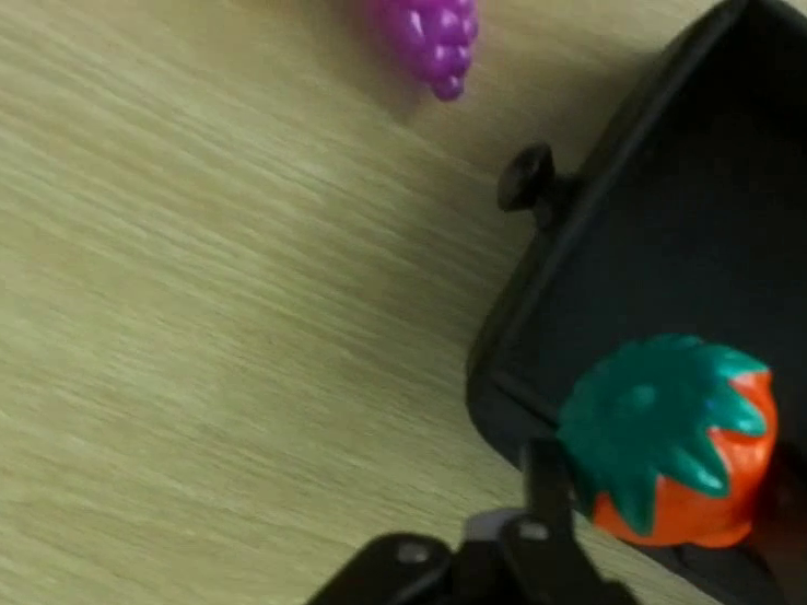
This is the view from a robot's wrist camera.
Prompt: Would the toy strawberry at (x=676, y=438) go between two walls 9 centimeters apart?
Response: yep

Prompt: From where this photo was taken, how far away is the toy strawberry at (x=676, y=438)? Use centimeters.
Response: 15.2

